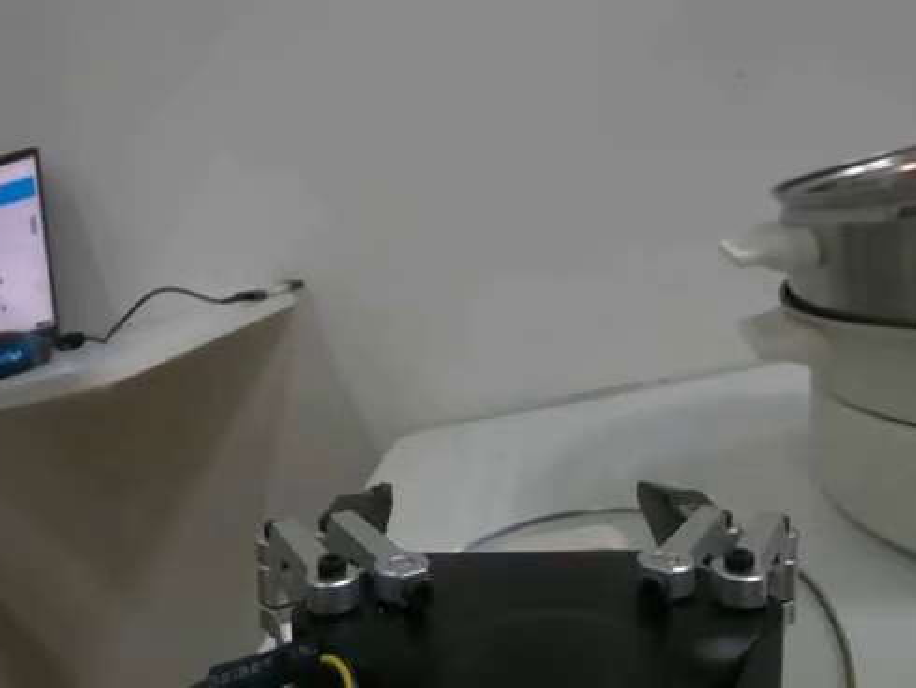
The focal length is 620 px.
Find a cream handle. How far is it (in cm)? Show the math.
Pixel: (780, 247)
Opposite edges: (724, 240), (819, 253)
Apparent size = √((819 − 724)² + (253 − 240)²) = 96 px
Physical size ≈ 5.8 cm
Depth = focal length × physical size ÷ apparent size = 620 × 5.8 ÷ 96 = 37.5 cm
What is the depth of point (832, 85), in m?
0.627
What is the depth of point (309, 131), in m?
0.719
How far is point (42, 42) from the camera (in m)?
0.739
